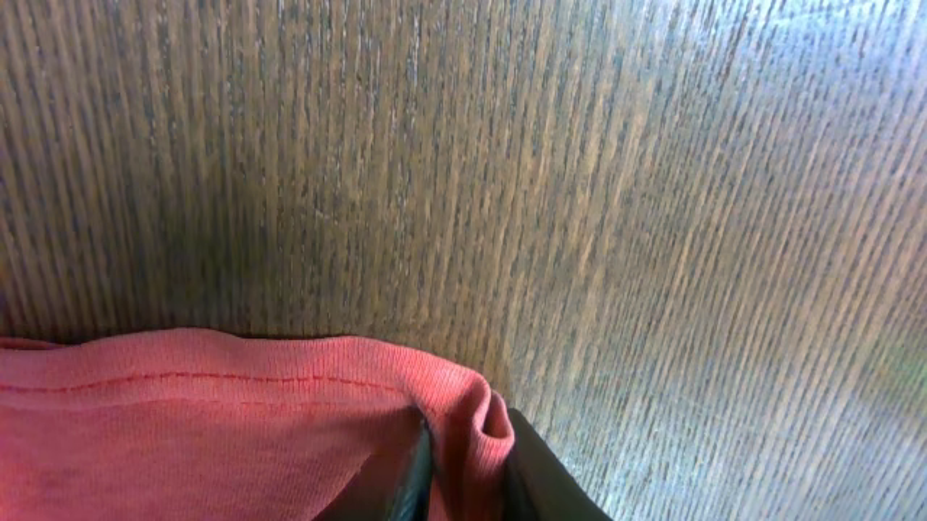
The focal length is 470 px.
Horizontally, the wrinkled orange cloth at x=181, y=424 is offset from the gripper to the left.
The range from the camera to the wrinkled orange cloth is 8.7cm.
